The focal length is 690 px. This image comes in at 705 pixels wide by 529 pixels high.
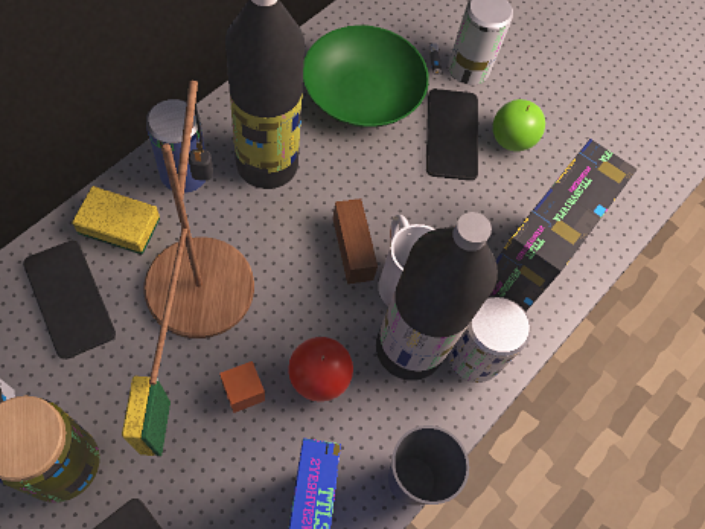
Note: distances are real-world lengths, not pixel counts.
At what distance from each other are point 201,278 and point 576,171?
0.47 m

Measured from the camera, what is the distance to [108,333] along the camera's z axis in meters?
0.84

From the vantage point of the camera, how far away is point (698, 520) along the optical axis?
170.2 cm

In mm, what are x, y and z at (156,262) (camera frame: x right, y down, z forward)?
(-253, -2, 880)

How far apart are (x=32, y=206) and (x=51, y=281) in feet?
1.82

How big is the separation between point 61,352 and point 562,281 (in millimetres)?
656

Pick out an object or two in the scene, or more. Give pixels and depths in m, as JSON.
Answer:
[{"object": "bowl", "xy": [366, 75], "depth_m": 1.064}, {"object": "sponge", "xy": [146, 416], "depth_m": 0.633}, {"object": "block", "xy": [355, 241], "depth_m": 0.890}]

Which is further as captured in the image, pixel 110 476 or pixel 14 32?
pixel 14 32

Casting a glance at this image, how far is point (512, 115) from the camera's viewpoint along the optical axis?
38.67 inches

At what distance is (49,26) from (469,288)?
0.84 metres

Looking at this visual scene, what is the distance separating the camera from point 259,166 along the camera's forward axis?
0.92 m

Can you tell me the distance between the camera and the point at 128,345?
842 mm

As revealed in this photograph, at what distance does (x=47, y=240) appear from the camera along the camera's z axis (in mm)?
894

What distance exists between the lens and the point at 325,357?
78.7cm

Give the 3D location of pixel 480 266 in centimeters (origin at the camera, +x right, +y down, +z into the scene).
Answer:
(11.6, 0.2, 63.1)

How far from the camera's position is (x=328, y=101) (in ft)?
3.38
